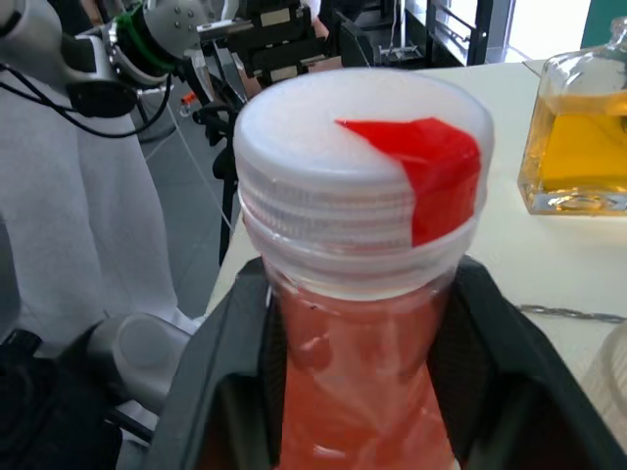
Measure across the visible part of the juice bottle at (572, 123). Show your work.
Real size ≈ 12.6 cm
Edge pixels: (572, 53), (572, 213)
Size in pixels = 213 - 53 = 160 px
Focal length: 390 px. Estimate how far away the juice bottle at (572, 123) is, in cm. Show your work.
Depth = focal length × real size / size in pixels = 390 × 12.6 / 160 = 30.7 cm
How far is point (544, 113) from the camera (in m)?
0.299
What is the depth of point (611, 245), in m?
0.292
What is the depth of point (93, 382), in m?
0.372
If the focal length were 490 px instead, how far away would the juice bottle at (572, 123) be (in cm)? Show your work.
Depth = focal length × real size / size in pixels = 490 × 12.6 / 160 = 38.6 cm
